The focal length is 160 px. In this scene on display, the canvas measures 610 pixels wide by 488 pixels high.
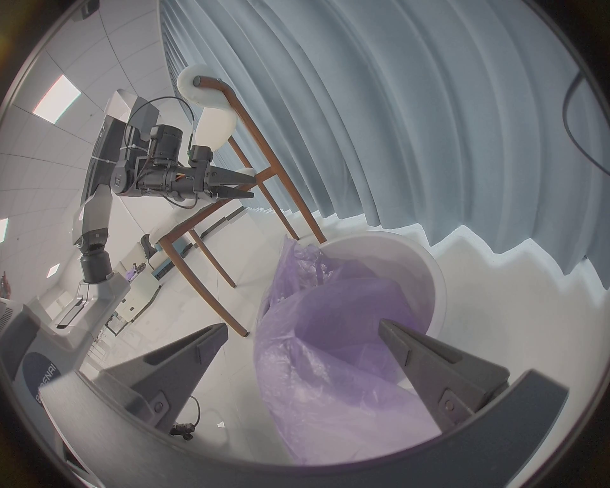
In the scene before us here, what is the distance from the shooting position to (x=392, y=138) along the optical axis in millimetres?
382

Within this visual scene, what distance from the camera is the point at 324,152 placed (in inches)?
23.25

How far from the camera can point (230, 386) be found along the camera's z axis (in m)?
0.36

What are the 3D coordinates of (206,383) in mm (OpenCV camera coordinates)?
(-324, 458, 392)

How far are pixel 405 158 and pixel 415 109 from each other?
0.583 ft

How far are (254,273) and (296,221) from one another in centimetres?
48.7

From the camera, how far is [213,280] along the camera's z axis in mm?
1057

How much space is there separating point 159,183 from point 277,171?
0.32 metres

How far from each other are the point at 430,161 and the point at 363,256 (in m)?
0.28

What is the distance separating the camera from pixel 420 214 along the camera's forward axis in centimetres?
46.1

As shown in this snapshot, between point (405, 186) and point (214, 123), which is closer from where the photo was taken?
point (405, 186)

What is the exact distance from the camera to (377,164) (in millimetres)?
437

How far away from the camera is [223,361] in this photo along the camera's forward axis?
45.1 centimetres

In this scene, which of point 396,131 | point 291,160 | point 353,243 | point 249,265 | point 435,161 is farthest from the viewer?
point 249,265

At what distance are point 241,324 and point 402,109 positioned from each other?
78.7 cm

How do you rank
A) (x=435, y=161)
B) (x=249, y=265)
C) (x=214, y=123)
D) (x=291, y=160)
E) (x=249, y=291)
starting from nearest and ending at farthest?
1. (x=435, y=161)
2. (x=214, y=123)
3. (x=249, y=291)
4. (x=291, y=160)
5. (x=249, y=265)

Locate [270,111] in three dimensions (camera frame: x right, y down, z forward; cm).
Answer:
(-15.5, -60.3, 60.4)

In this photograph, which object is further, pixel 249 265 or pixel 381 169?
pixel 249 265

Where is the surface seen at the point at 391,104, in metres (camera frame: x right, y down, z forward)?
(0.229, -0.374, 0.320)

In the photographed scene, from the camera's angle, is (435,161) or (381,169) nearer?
(435,161)

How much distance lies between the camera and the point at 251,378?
1.206 ft

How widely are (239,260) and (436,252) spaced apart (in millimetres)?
1096

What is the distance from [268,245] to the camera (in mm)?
1058
